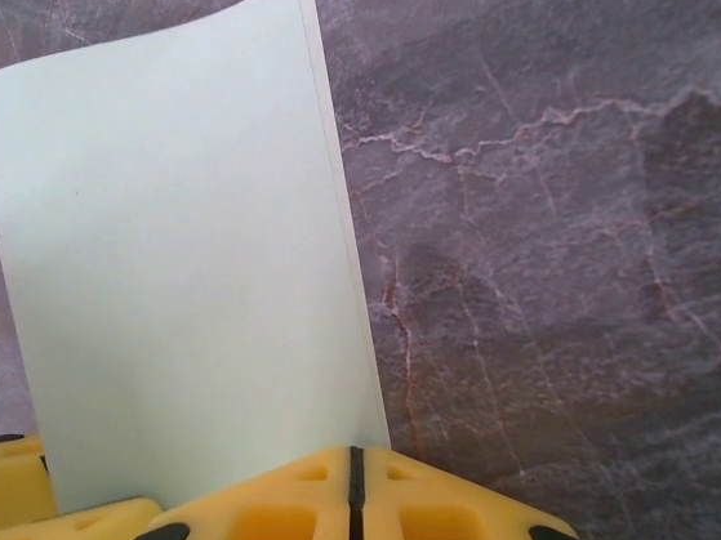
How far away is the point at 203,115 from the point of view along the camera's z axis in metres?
0.10

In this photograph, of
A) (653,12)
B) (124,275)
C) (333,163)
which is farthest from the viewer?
(124,275)

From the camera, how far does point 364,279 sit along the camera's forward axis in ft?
0.29

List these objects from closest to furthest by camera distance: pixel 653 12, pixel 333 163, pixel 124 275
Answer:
pixel 653 12 → pixel 333 163 → pixel 124 275

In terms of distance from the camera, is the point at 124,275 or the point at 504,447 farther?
the point at 124,275

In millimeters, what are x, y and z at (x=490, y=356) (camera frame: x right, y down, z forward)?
(20, 13, 76)

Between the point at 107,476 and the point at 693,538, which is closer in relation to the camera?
the point at 693,538

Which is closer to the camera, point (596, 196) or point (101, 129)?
point (596, 196)

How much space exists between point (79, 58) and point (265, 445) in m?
0.10

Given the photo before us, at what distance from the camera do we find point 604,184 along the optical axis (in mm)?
64

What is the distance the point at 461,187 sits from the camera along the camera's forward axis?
7.5 centimetres

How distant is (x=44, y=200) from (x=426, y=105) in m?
0.10

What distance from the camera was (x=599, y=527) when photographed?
0.229ft

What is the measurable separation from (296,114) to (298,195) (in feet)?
0.05

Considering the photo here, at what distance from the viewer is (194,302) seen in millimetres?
105

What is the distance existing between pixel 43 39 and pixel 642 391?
0.545 ft

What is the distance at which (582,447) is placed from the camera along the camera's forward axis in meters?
0.07

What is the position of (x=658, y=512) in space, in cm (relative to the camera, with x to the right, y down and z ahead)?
(3.9, 3.2, 6.5)

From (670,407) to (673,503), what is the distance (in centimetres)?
1.3

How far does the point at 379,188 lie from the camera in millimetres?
83

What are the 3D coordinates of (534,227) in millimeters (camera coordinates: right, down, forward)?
(24, -6, 69)

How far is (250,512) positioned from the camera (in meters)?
0.07

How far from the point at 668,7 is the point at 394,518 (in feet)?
0.23
